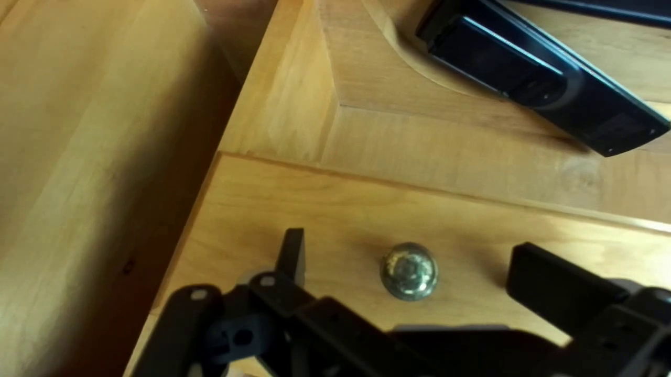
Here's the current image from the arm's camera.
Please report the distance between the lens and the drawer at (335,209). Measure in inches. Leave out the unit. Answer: 6.7
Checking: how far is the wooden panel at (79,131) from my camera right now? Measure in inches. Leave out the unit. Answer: 8.8
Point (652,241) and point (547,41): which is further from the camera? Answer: point (547,41)
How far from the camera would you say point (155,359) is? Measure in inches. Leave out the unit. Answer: 3.3
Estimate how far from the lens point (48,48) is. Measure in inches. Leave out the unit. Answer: 7.9
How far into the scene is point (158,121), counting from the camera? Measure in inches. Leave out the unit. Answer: 11.2
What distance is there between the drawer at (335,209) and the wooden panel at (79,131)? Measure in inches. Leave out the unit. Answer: 6.5
